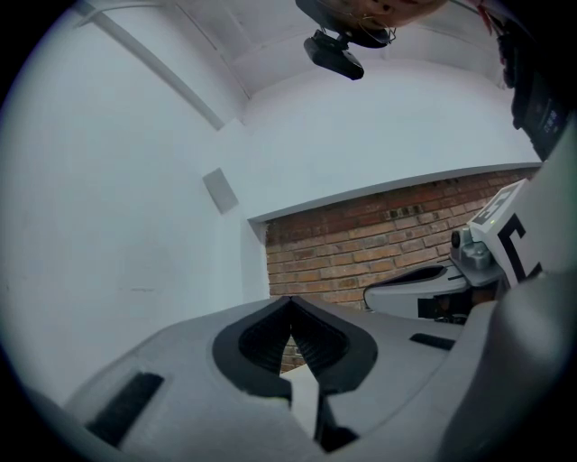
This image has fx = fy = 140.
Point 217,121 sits 30 in from the camera.
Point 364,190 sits 23 in from the camera.
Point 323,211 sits 29 in from the camera.
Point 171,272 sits 17 in from the camera.
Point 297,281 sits 28 in from the camera.
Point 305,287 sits 27 in from the camera.
